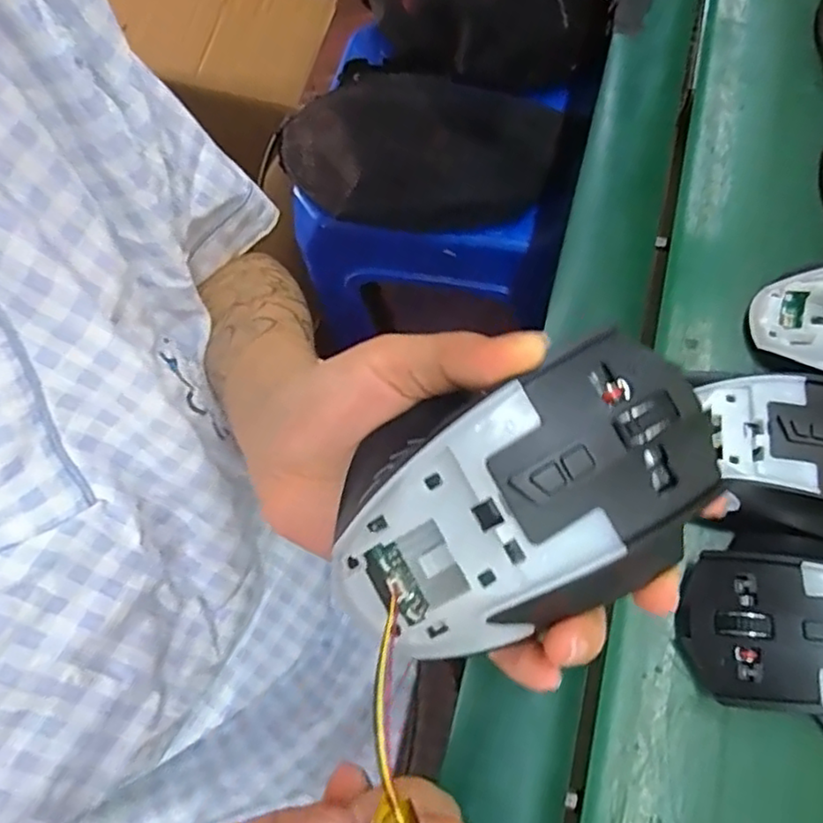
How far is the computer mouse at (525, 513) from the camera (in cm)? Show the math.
Opposite edges: (337, 574), (712, 430)
True size: about 10.9 cm
Apparent size = sqrt((712 - 337)^2 + (574 - 430)^2) = 402 px
Focal length: about 640 px
Depth = focal length * true size / apparent size = 640 * 10.9 / 402 = 17.4 cm
